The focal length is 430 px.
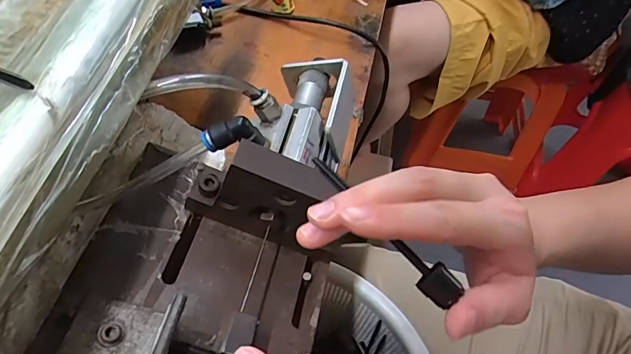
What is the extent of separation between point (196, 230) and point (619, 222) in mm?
292

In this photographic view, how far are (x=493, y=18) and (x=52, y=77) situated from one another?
2.230 feet

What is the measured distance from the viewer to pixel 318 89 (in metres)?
0.33

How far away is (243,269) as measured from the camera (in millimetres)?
276

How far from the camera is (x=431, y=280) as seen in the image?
7.25 inches

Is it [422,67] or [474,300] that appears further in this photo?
[422,67]

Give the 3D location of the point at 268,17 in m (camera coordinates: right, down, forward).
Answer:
(-0.055, -0.185, 0.495)

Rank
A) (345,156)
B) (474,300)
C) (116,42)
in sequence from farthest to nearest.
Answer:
(345,156)
(116,42)
(474,300)

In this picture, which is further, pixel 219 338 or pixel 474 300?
pixel 219 338

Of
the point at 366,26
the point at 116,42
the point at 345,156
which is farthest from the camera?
the point at 366,26

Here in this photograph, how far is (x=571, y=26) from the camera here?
0.75 metres

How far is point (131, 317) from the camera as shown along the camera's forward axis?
23.5 centimetres

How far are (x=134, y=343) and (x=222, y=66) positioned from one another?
29.1cm

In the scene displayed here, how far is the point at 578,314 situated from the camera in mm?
436

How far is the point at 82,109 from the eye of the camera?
20.3cm

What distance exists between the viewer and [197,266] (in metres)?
0.27

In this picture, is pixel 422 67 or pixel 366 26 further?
pixel 422 67

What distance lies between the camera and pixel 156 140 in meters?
0.32

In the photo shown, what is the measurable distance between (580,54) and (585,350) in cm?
63.2

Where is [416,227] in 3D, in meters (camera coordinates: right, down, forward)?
(0.041, 0.020, 0.174)

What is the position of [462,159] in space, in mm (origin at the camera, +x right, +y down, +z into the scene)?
(399, -47, 1166)

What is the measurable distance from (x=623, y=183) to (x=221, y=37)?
0.40 metres

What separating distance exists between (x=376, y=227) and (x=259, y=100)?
0.433 ft
